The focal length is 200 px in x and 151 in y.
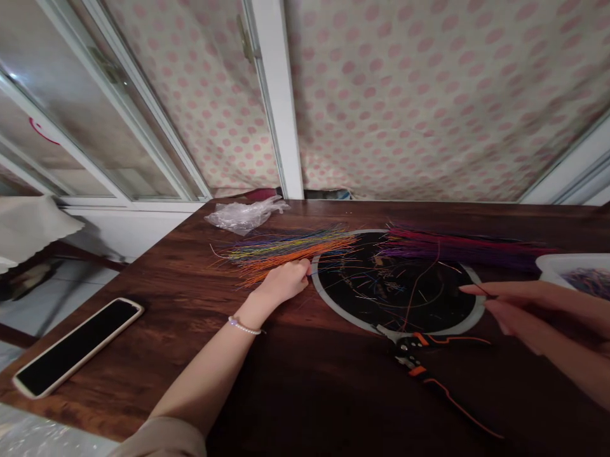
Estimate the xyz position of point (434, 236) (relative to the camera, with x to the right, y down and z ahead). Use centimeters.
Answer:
(28.3, 2.3, 44.7)

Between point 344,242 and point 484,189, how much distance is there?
0.616m

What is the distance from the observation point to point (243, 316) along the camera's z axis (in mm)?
270

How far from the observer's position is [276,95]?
0.452 meters

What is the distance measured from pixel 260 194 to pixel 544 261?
0.870m

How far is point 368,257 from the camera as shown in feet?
1.459

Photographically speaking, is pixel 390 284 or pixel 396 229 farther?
pixel 396 229

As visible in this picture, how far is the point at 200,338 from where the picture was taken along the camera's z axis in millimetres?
319

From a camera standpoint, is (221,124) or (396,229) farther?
(221,124)

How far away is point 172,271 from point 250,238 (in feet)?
0.642

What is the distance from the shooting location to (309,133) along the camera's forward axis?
614 millimetres

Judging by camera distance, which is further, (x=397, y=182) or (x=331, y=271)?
(x=397, y=182)

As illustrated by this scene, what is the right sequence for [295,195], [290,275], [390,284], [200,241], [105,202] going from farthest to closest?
[105,202] > [295,195] > [200,241] > [390,284] > [290,275]

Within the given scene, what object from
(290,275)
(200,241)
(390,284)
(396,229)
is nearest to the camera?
(290,275)

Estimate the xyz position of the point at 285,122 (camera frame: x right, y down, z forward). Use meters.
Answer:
(-0.050, -0.355, 0.496)

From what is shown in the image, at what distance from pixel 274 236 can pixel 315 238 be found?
0.114m

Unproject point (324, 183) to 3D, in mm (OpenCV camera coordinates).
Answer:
(68, -215, 721)

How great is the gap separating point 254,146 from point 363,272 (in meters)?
0.569

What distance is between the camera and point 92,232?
3.787 ft

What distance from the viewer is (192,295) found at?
38.3 centimetres

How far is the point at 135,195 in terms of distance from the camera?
853mm

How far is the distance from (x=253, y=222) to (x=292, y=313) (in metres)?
0.319

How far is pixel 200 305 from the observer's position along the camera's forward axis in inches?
14.39
